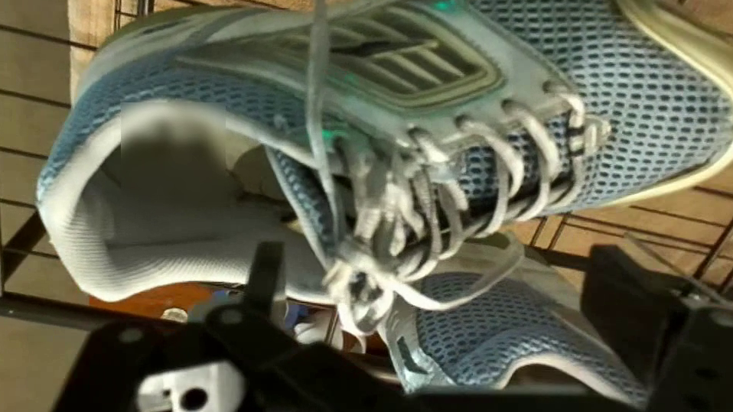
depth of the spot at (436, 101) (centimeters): 17.9
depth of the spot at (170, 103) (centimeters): 16.9
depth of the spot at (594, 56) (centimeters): 18.8
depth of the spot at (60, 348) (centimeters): 174.8
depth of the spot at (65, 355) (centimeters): 176.0
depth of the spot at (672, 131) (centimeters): 19.6
